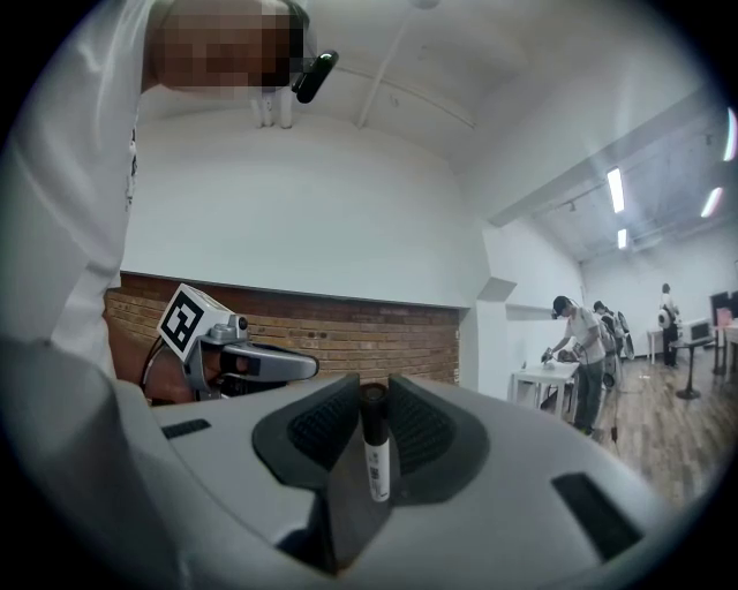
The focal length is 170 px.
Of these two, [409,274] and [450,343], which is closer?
[409,274]

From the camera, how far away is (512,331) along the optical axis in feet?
5.26

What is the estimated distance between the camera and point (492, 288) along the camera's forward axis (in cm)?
117.7

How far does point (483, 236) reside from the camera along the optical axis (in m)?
1.17

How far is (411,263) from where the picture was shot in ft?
3.76

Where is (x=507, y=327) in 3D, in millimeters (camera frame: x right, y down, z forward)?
(1475, 396, 1581)

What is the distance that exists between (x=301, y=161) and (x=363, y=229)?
714mm

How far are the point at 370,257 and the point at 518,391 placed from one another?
6.938 ft

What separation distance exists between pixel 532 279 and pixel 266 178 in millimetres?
2825

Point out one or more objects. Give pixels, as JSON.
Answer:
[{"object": "marker", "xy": [374, 444]}]

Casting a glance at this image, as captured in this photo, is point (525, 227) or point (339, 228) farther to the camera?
point (525, 227)

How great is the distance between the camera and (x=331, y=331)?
1029mm

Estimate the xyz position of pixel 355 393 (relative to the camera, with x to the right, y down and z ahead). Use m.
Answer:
(-0.010, 0.063, 0.098)

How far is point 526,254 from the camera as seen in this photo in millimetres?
1747

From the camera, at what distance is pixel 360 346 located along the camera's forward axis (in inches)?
41.96

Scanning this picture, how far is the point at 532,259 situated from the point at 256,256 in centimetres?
289.4

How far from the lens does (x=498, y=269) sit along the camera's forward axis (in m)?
1.14

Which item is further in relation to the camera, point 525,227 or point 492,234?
point 525,227
